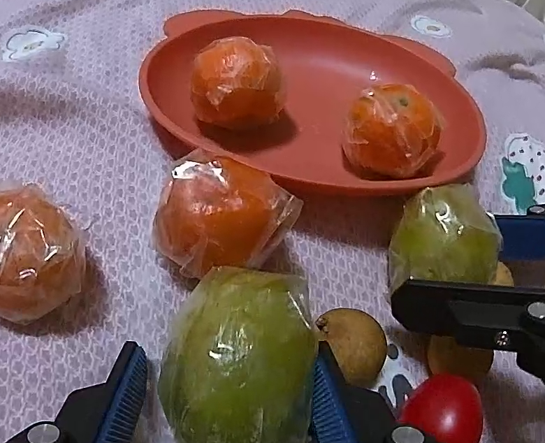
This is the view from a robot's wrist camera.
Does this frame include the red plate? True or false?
true
